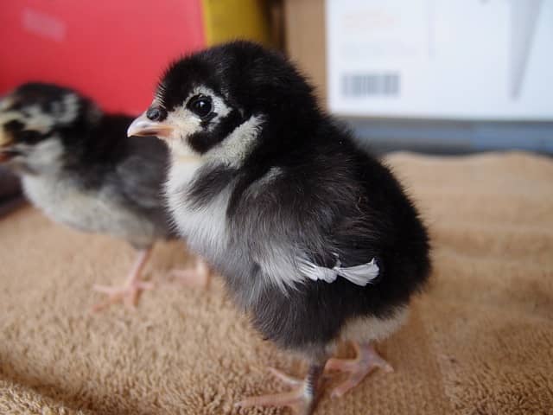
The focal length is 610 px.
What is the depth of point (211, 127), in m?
0.151
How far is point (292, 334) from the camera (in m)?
0.151
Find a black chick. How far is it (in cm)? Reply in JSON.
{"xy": [286, 210], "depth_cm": 14.1}
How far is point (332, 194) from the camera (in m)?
0.142
